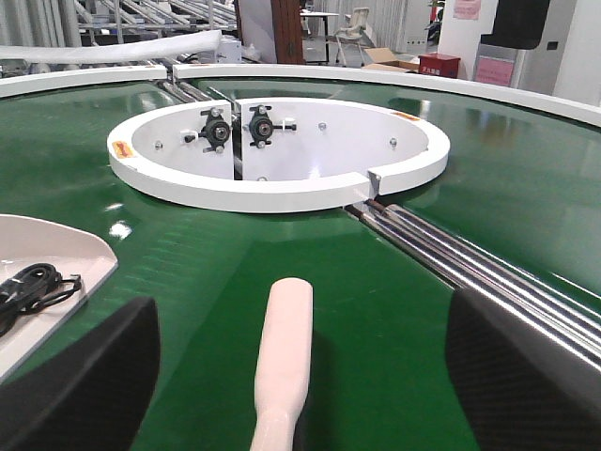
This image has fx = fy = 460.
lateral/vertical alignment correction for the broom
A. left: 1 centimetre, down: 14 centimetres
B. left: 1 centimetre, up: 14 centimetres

A

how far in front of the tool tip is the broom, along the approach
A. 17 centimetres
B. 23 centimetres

A

